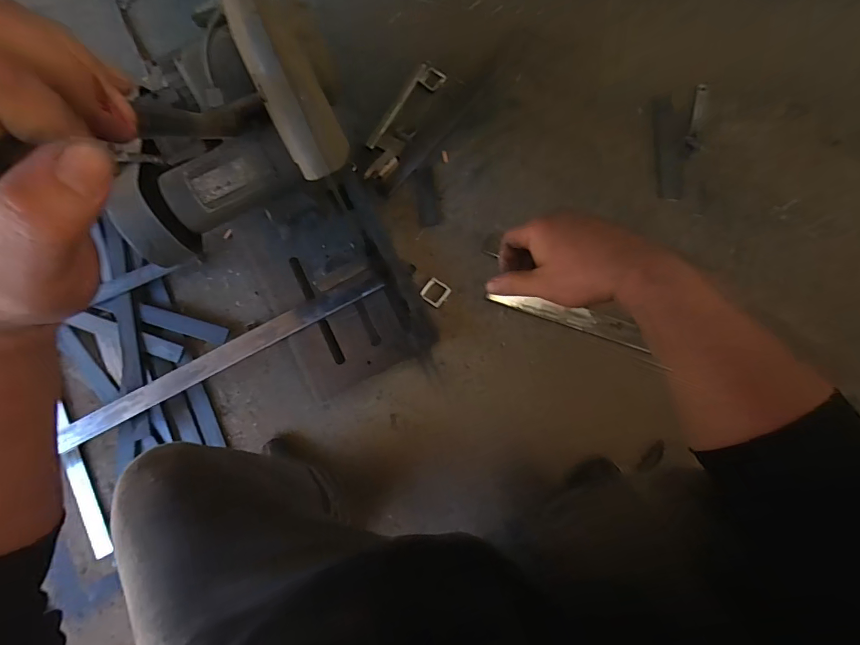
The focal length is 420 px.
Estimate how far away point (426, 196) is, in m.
0.997
